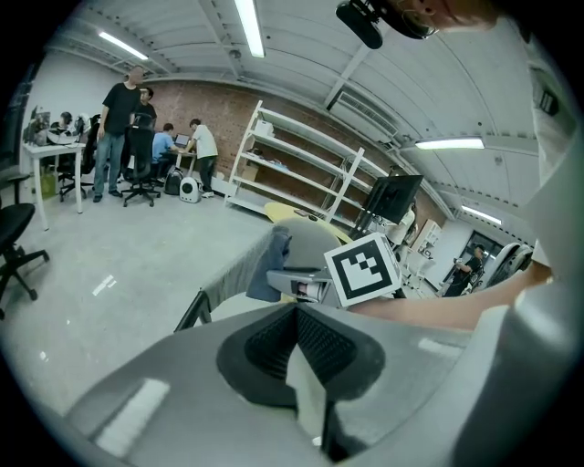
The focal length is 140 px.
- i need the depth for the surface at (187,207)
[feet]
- About 5.9 ft.
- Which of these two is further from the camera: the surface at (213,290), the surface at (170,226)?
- The surface at (170,226).
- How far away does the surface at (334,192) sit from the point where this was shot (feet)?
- About 8.0 ft.
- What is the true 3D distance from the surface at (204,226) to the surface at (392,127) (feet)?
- About 11.5 ft.
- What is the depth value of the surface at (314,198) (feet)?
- About 10.1 ft.
